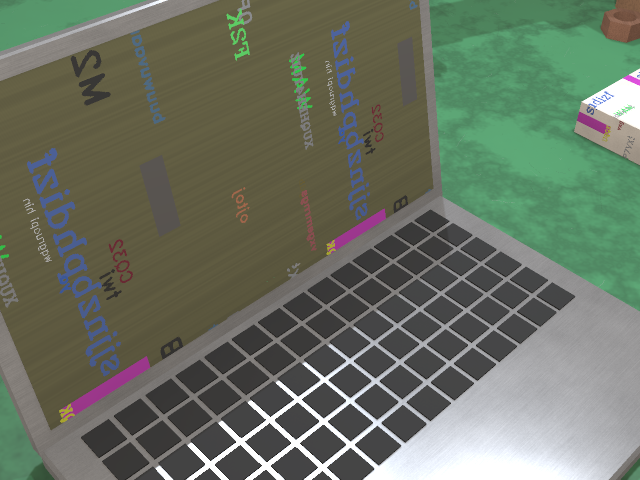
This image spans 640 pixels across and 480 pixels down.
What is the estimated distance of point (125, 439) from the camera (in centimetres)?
40.7

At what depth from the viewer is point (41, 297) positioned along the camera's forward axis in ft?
1.230

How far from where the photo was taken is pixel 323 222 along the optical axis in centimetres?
48.8

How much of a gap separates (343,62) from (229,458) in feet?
0.719

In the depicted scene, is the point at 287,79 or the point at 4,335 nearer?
the point at 4,335

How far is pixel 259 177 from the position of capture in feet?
1.453

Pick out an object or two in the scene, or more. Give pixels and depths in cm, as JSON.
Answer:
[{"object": "nut", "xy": [621, 25], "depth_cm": 74.9}]

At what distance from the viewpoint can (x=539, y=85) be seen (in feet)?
2.284

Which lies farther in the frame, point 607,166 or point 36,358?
point 607,166

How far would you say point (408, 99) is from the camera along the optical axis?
506 mm

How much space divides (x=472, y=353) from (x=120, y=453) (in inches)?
7.51

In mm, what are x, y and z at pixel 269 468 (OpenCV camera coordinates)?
(-24, 109, 396)

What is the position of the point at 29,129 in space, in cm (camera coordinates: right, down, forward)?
(-12.1, -4.6, 34.7)

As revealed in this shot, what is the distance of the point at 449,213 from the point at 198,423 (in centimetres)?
22.4

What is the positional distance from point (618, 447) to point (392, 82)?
23.6cm

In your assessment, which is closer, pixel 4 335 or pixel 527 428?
pixel 4 335

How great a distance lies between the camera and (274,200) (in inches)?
17.93

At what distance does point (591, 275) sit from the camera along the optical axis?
20.44 inches
